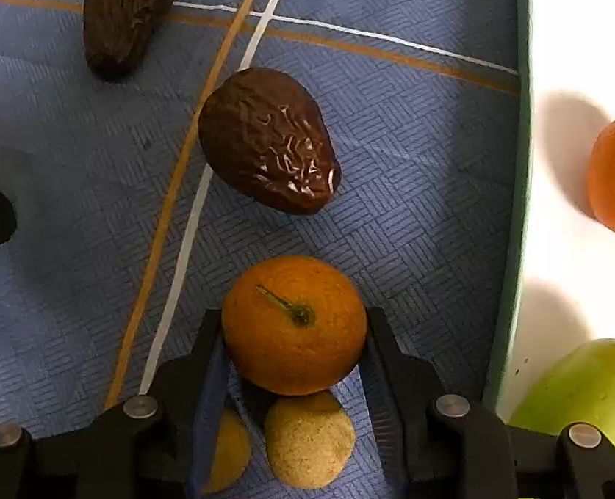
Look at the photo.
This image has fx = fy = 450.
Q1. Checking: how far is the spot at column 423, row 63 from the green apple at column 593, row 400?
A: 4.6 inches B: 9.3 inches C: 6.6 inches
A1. A

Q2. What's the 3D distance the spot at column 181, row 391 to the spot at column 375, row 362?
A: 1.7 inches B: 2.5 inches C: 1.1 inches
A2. A

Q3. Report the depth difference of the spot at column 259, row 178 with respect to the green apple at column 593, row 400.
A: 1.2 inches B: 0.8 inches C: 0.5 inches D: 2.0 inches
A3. A

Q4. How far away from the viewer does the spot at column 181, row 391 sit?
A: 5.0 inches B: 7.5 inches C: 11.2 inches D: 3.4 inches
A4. D

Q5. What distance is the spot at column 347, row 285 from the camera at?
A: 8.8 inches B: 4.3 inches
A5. B

